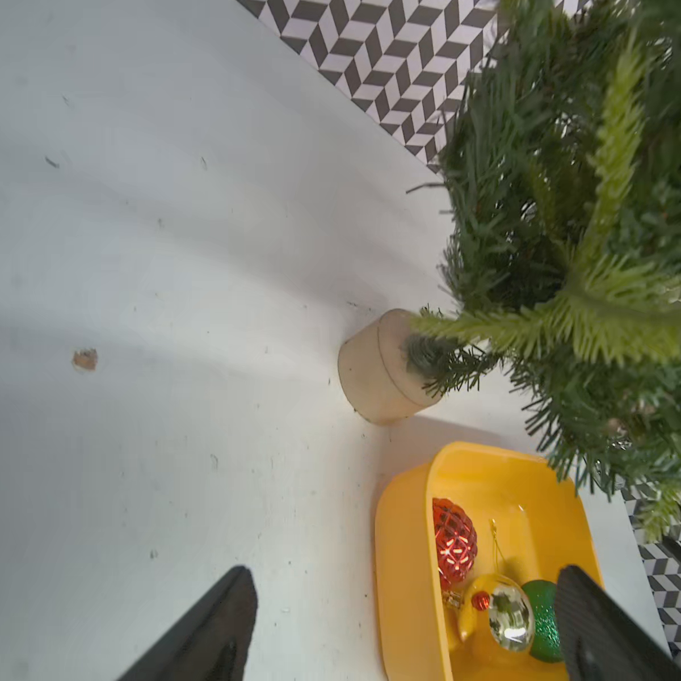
Ignoring sideways offset, the glittery green bauble is ahead of the fingertips along the gripper's pointing direction by 0.155 m.
The forward offset of the faceted red ornament located at <455, 535> from the gripper's fingertips along the gripper's pointing direction is 0.129 m.
Aligning the fingers with the glittery green bauble, as seen in the wrist camera, takes a vertical move of 0.242 m down.
Laterally, the faceted red ornament located at <455, 535> lies away from the gripper tips by 0.056 m to the right.
With respect to the fingers, the glittery green bauble is located on the right.
